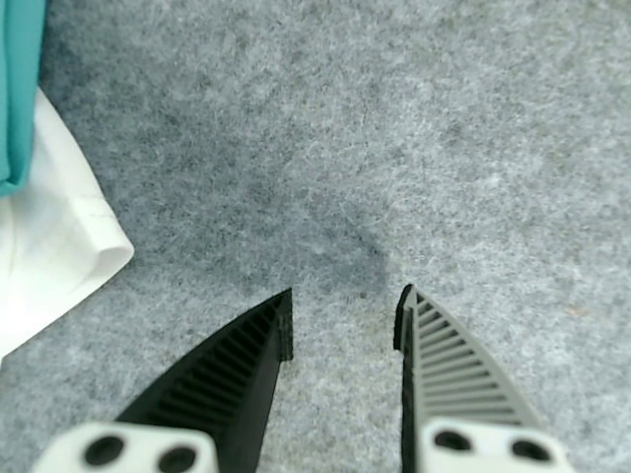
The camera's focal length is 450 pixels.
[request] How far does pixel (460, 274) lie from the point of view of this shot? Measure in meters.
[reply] 0.135m.
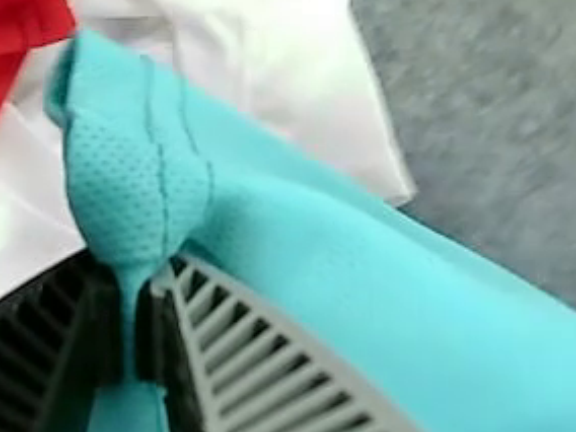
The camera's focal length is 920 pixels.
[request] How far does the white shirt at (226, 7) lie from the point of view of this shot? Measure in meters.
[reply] 0.269m.
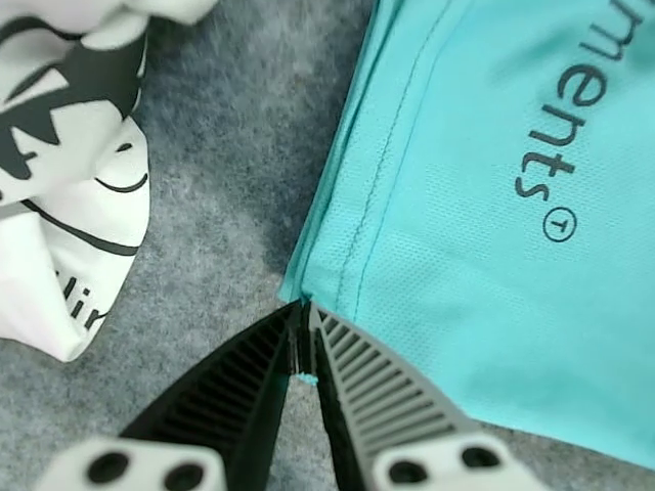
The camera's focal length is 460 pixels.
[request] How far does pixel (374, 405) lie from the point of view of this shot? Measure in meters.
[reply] 0.088m.
